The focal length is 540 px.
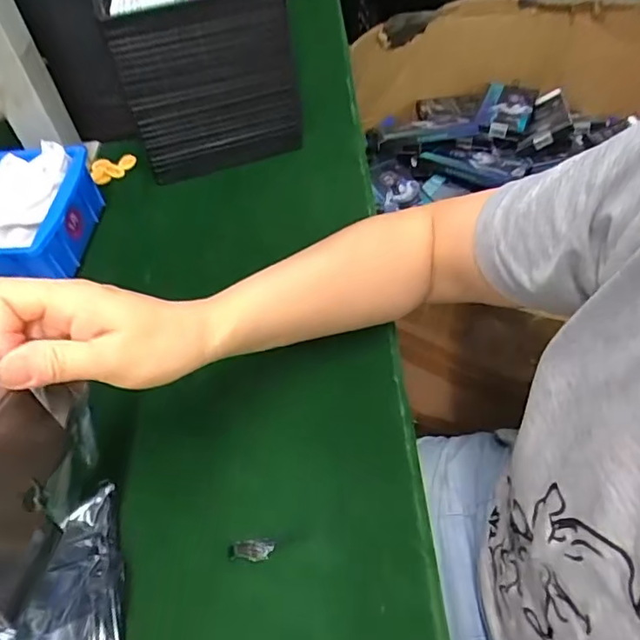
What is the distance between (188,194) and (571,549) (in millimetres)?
514

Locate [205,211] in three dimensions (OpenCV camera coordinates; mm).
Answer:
(-139, -132, 653)

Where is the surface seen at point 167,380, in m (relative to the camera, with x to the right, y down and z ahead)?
(-0.084, 0.033, 0.297)

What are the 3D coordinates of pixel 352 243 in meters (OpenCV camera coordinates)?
(0.023, -0.055, 0.384)

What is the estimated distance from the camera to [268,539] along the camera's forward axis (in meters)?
0.338

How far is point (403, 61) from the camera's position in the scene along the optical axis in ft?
3.227

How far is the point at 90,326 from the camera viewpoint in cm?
27.5

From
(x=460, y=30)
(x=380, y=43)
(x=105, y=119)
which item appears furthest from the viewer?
(x=460, y=30)

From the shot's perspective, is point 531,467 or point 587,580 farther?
point 531,467

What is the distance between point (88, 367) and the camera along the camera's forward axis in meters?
0.274

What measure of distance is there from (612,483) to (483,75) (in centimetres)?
113.4

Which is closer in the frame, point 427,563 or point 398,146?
point 427,563

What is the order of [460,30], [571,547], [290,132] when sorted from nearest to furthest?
[571,547] < [290,132] < [460,30]

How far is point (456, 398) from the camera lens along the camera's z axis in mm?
681

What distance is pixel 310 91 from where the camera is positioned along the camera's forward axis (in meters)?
0.614

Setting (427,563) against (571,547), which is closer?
(571,547)

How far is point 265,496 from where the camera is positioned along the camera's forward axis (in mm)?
349

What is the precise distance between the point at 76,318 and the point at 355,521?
0.677 feet

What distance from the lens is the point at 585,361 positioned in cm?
29.3

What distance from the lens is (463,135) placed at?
3.073 ft

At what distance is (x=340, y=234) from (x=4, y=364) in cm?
23.2

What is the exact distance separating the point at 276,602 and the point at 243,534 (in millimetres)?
45

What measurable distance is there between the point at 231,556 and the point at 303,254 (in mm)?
206
